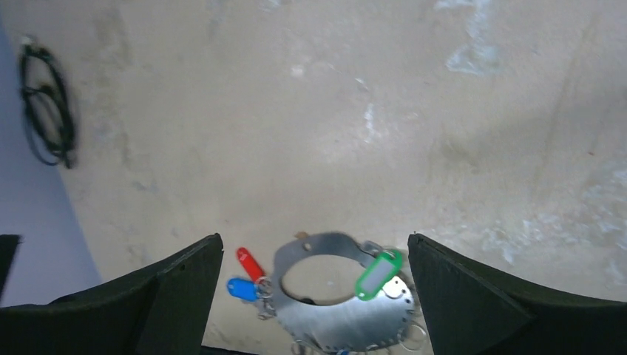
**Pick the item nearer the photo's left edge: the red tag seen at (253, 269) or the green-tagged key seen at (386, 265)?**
The red tag.

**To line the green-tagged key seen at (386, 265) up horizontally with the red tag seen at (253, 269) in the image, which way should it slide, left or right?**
Left.

